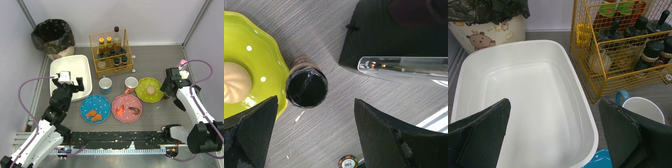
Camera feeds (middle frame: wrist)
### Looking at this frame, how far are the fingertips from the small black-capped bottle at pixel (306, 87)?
1.9cm away.

